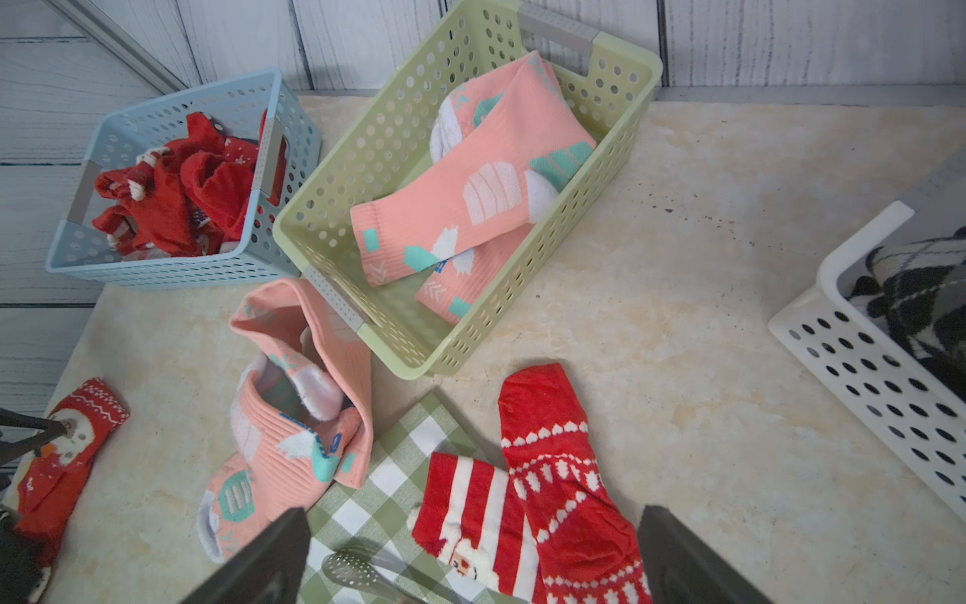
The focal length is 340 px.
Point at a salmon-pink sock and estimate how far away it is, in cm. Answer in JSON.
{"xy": [478, 196], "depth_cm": 29.9}
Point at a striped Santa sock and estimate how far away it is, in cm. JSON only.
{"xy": [468, 525], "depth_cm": 26.2}
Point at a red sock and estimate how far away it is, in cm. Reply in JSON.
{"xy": [588, 550], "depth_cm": 23.8}
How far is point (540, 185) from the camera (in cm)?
27.7
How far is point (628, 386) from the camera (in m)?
0.278
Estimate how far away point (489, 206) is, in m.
0.298
